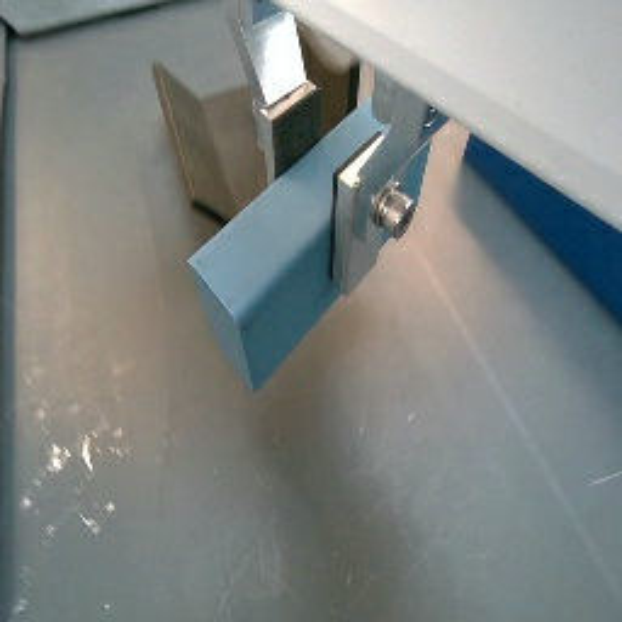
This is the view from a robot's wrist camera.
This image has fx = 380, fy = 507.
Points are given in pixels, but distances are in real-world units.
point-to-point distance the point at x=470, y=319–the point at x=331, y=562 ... 130 millimetres
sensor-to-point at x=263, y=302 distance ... 122 millimetres
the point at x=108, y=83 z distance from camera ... 329 millimetres
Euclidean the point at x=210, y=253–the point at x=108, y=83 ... 281 millimetres
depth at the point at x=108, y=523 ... 175 millimetres
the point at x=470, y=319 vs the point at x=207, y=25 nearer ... The point at x=470, y=319
